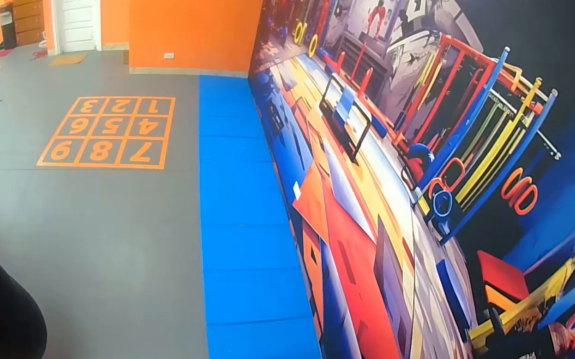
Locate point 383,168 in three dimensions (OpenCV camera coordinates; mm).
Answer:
(384, -46, 1088)

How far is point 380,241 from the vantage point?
3.536ft

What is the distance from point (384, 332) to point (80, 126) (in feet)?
9.318

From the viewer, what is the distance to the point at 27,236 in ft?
3.909

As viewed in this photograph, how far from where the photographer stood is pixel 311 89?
5.622 ft

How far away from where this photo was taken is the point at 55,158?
1.745 meters

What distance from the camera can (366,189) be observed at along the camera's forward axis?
1.188 meters

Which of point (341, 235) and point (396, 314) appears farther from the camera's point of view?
point (341, 235)

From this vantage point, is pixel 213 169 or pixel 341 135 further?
pixel 213 169

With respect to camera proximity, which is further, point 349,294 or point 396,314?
point 349,294

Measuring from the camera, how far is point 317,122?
163.2cm

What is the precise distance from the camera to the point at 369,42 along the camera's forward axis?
1133 mm

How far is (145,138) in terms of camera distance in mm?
2265

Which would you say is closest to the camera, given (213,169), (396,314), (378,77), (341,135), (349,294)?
(396,314)

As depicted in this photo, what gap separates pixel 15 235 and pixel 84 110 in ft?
5.246

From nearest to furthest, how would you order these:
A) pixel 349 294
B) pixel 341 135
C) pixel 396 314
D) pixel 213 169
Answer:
pixel 396 314
pixel 349 294
pixel 341 135
pixel 213 169

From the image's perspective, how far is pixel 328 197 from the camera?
1.494 m

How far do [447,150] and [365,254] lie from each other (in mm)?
576

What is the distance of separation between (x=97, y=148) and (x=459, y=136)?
2428 mm

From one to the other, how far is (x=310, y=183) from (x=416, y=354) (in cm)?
114.7

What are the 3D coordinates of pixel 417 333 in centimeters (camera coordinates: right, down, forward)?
(46.8, 50.9, 79.5)

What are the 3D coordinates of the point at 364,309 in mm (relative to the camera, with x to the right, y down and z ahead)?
(349, 549, 1103)

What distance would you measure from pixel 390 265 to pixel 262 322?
0.808 m
